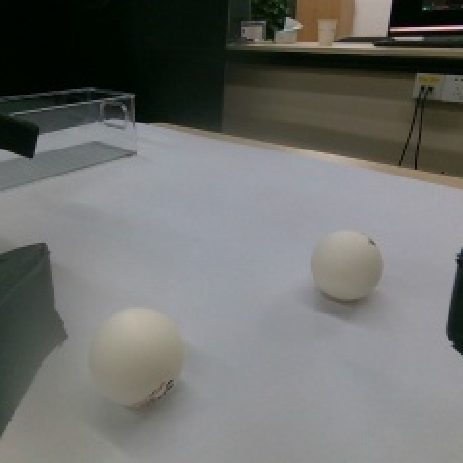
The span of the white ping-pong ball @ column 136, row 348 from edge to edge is 1.4 in.
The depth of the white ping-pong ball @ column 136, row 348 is 6.2 in.
